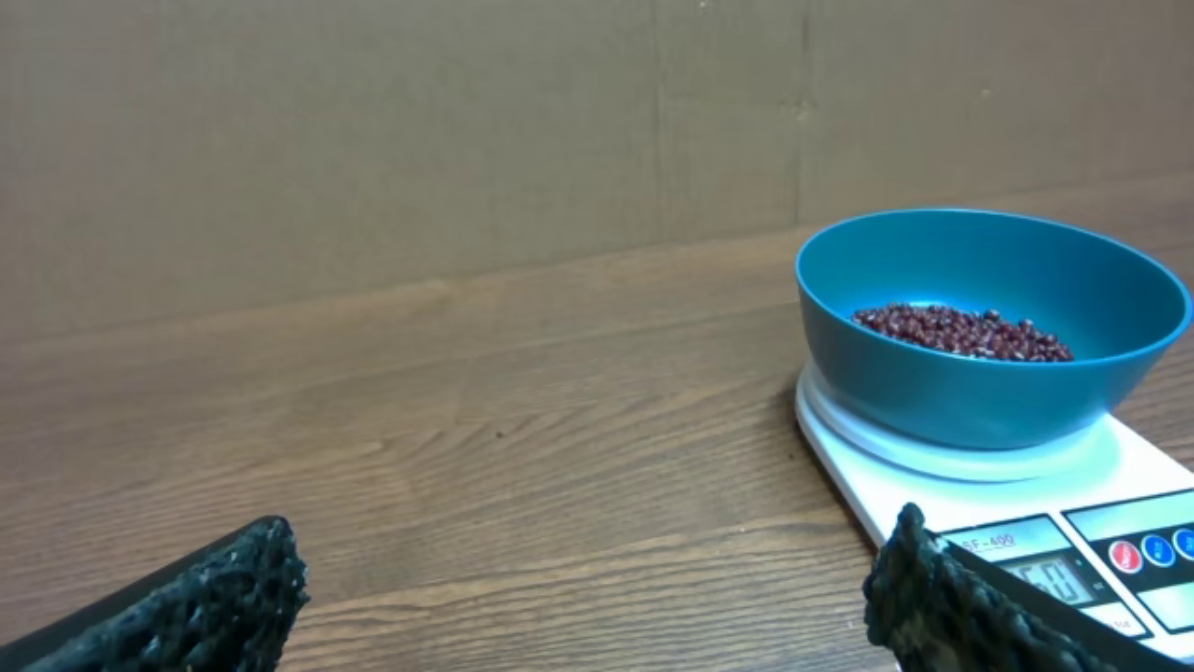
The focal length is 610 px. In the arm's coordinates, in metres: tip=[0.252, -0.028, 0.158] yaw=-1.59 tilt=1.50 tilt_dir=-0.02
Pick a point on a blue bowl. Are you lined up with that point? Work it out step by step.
Blue bowl: at (972, 260)
Spot straight below the gripper: below the picture
Gap right in the picture ≈ 0.219 m
Gap up in the picture ≈ 0.270 m
Picture right, in the arm's axes = (cos(yaw), sin(yaw)) = (cos(-1.59), sin(-1.59)) = (-0.019, -1.000)
Picture up, in the arm's axes = (-sin(yaw), cos(yaw)) = (1.000, -0.019)
Move = gap right · picture right + gap up · picture up = 0.219 · (-0.019, -1.000) + 0.270 · (1.000, -0.019) = (0.266, -0.224) m
New position = tip + move = (0.252, -0.028) + (0.266, -0.224) = (0.518, -0.252) m
Distance to move = √(0.266² + (-0.224)²) = 0.348 m
Lined up (within 0.02 m)? 0.348 ≥ 0.02, so no
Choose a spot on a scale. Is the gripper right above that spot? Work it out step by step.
Scale: at (1068, 510)
Spot straight below the gripper: below the picture
Gap right in the picture ≈ 0.200 m
Gap up in the picture ≈ 0.128 m
Picture right, in the arm's axes = (cos(yaw), sin(yaw)) = (cos(-1.59), sin(-1.59)) = (-0.019, -1.000)
Picture up, in the arm's axes = (-sin(yaw), cos(yaw)) = (1.000, -0.019)
Move = gap right · picture right + gap up · picture up = 0.200 · (-0.019, -1.000) + 0.128 · (1.000, -0.019) = (0.124, -0.202) m
New position = tip + move = (0.252, -0.028) + (0.124, -0.202) = (0.376, -0.230) m
Distance to move = √(0.124² + (-0.202)²) = 0.237 m
Lined up (within 0.02 m)? 0.237 ≥ 0.02, so no
